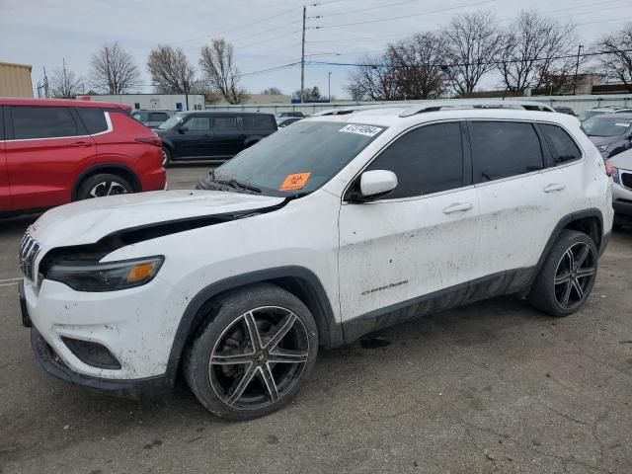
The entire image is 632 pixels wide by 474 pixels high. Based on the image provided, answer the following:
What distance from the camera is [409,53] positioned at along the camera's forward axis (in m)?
64.1

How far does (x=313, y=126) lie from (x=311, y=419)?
2.08 metres

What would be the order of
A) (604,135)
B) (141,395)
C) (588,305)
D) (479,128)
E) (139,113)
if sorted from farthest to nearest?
(139,113)
(604,135)
(588,305)
(479,128)
(141,395)

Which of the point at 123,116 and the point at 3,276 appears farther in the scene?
the point at 123,116

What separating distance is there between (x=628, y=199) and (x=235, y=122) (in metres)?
12.3

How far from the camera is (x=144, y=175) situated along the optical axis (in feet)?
24.8

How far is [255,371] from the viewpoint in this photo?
274 cm

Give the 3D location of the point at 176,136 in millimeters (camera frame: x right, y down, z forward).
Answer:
(-4349, -3119, 15719)

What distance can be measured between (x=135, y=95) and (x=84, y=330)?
5564 cm

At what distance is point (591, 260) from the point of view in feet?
14.2

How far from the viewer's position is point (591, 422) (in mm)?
2795

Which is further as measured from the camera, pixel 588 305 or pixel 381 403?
pixel 588 305

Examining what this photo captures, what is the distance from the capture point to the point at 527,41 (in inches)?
2403

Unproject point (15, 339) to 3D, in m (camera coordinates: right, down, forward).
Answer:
(-2.22, 0.75, 3.73)

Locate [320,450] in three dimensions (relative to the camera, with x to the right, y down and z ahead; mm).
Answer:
(22, 1080, 2551)

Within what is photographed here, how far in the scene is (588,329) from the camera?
4051mm

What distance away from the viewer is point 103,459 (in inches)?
96.8

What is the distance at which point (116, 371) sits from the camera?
7.93ft

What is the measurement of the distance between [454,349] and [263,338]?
5.33 ft

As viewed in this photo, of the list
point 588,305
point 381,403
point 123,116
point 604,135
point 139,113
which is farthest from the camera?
point 139,113

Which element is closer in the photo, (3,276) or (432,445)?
(432,445)

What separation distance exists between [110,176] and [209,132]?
9178mm

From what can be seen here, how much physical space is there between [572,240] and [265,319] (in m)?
2.72
